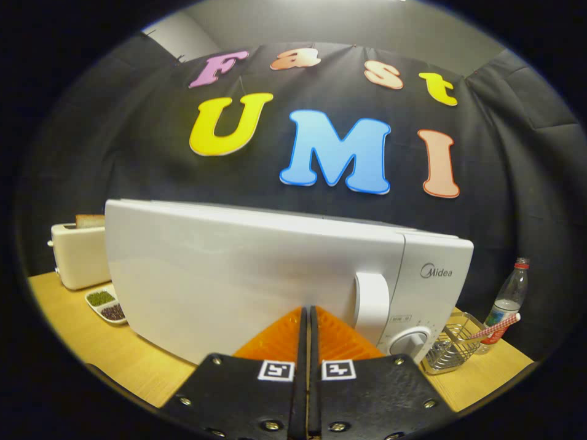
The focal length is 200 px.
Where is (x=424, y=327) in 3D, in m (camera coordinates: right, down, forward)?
(0.102, 0.098, 0.113)

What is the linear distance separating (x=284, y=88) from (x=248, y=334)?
821mm

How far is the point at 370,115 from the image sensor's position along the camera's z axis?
56.3 centimetres

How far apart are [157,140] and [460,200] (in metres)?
1.190

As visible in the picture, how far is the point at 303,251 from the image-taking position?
0.125 metres

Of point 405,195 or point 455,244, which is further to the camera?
point 405,195

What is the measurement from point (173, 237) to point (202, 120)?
0.722m

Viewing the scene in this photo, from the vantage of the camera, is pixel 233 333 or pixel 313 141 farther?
pixel 313 141

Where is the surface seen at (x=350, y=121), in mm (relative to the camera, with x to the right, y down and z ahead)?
(177, -371, 567)

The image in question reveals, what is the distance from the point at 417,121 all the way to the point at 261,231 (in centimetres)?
74.9

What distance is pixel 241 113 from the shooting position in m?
0.617

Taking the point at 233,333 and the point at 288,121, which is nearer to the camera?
the point at 233,333

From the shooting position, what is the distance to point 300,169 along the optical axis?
0.575 meters

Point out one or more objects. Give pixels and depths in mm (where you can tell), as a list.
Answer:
- white vertical handle (372, 306): 102 mm
- water bottle (509, 300)
- cream toaster (78, 254)
- wooden table (117, 355)
- round knob (410, 343): 109 mm
- wire basket (452, 349)

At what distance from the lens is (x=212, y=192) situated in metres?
0.608

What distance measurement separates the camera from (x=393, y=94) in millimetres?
561

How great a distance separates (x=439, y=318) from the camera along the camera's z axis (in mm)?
111

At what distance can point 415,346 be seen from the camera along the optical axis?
0.335ft
